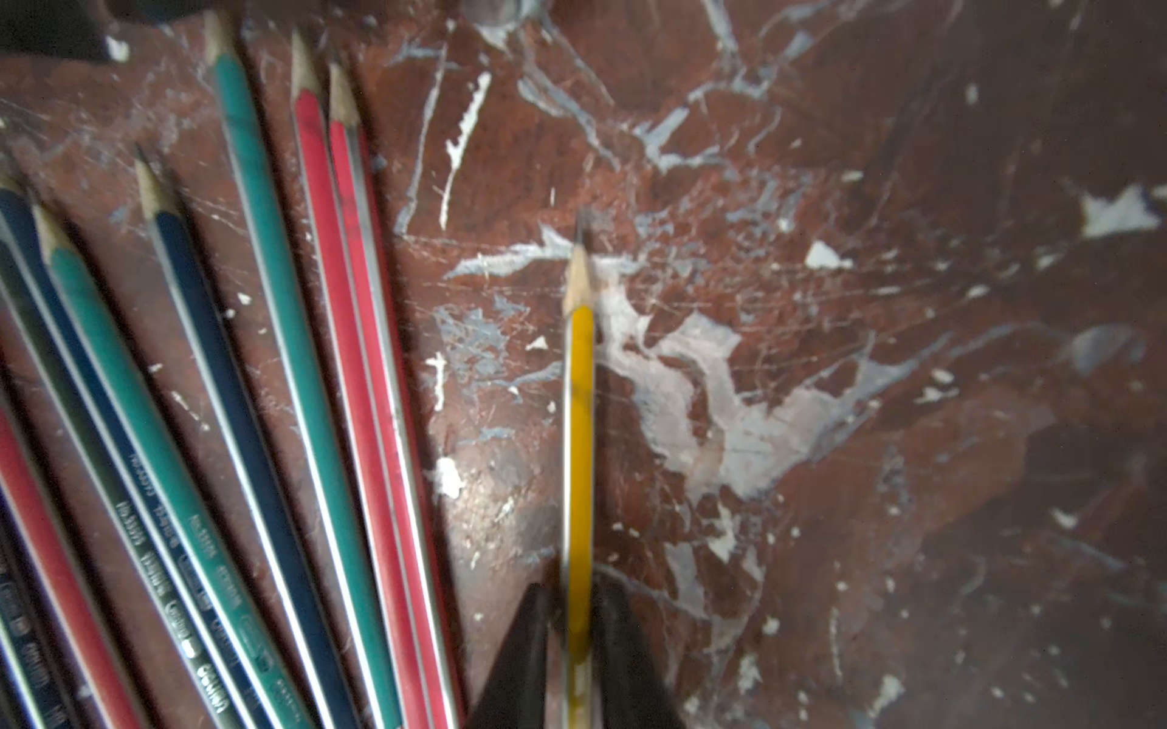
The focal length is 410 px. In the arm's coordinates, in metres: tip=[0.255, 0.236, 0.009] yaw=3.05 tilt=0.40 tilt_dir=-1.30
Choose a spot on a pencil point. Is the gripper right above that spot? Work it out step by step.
Pencil point: pixel (342, 110)
Spot straight below the gripper: (574, 601)
Error right in the image ~ -0.051 m
Error up in the image ~ 0.103 m
Image right, in the arm's axes = (cos(yaw), sin(yaw)) = (cos(3.05), sin(3.05)) = (-0.996, 0.091)
Image up, in the arm's axes = (-sin(yaw), cos(yaw)) = (-0.091, -0.996)
Move = error right * image right + error up * image up = -0.051 * (-0.996, 0.091) + 0.103 * (-0.091, -0.996) = (0.041, -0.107) m
Target = tip + move = (0.255, 0.236) + (0.041, -0.107) = (0.296, 0.129) m
Distance to move = sqrt(0.041**2 + (-0.107)**2) = 0.115 m
Lined up (within 0.02 m)? 0.115 >= 0.02, so no
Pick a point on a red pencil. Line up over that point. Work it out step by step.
Red pencil: pixel (99, 659)
Spot straight below the gripper: (574, 601)
Error right in the image ~ -0.135 m
Error up in the image ~ -0.028 m
Image right, in the arm's axes = (cos(yaw), sin(yaw)) = (cos(3.05), sin(3.05)) = (-0.996, 0.091)
Image up, in the arm's axes = (-sin(yaw), cos(yaw)) = (-0.091, -0.996)
Move = error right * image right + error up * image up = -0.135 * (-0.996, 0.091) + (-0.028) * (-0.091, -0.996) = (0.137, 0.016) m
Target = tip + move = (0.255, 0.236) + (0.137, 0.016) = (0.392, 0.252) m
Distance to move = sqrt(0.137**2 + 0.016**2) = 0.138 m
Lined up before moving (within 0.02 m)? 0.138 >= 0.02, so no
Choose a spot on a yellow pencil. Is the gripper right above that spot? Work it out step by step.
Yellow pencil: pixel (577, 297)
Spot straight below the gripper: (574, 601)
Error right in the image ~ 0.000 m
Error up in the image ~ 0.065 m
Image right, in the arm's axes = (cos(yaw), sin(yaw)) = (cos(3.05), sin(3.05)) = (-0.996, 0.091)
Image up, in the arm's axes = (-sin(yaw), cos(yaw)) = (-0.091, -0.996)
Move = error right * image right + error up * image up = 0.000 * (-0.996, 0.091) + 0.065 * (-0.091, -0.996) = (-0.006, -0.065) m
Target = tip + move = (0.255, 0.236) + (-0.006, -0.065) = (0.249, 0.171) m
Distance to move = sqrt((-0.006)**2 + (-0.065)**2) = 0.065 m
Lined up (within 0.02 m)? 0.065 >= 0.02, so no
